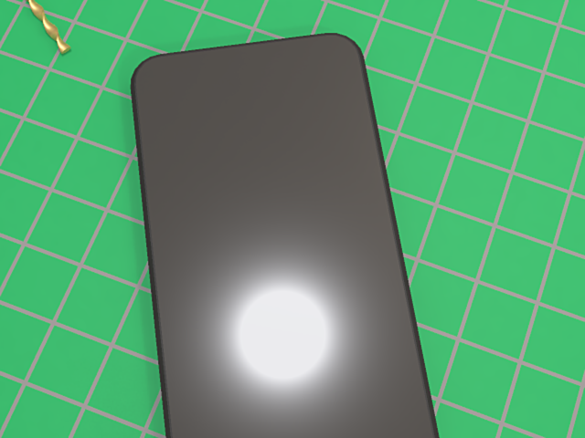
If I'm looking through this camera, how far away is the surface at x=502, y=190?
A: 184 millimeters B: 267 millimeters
B
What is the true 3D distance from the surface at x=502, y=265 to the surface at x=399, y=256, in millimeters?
32 millimeters.
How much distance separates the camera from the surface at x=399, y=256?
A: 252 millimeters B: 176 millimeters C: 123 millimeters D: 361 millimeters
A
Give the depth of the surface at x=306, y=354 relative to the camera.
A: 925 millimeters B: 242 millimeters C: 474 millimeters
B
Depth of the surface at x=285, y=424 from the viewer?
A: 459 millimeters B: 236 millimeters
B
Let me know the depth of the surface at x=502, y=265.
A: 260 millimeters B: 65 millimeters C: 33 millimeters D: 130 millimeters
A
